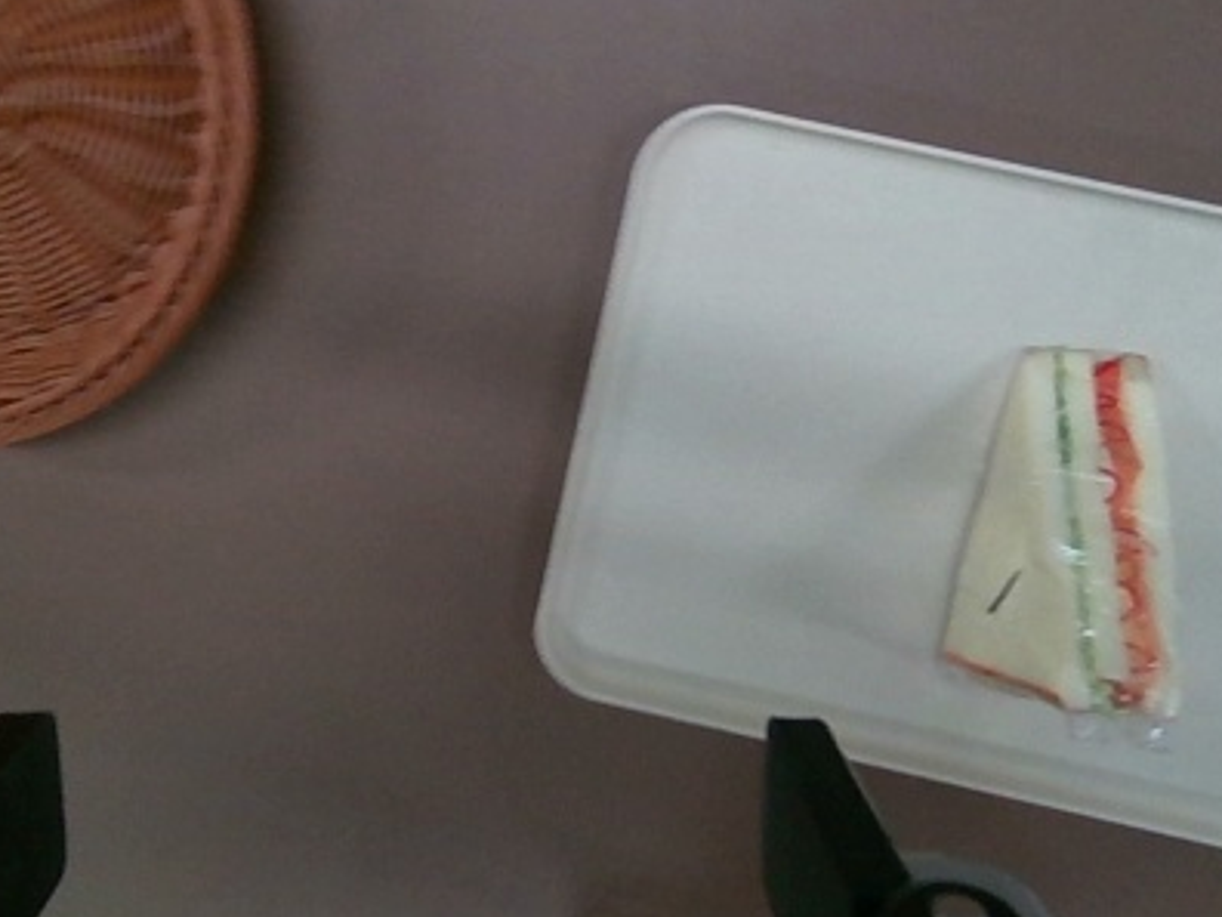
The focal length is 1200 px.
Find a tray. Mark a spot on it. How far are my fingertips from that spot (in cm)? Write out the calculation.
Where the fingertips would meet: pixel (422, 730), depth ≈ 16.3 cm
Tray: pixel (828, 297), depth ≈ 49.1 cm
Ahead = object depth − fingertip depth = 49.1 − 16.3 = 32.8 cm
Right of the fingertips ≈ 14.2 cm
Down from the fingertips ≈ -7.2 cm
Distance = √(ahead² + right² + down²) = √(32.8² + 14.2² + (-7.2)²) = 36.5 cm
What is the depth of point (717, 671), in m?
0.532
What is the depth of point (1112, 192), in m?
0.466
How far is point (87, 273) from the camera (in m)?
0.516
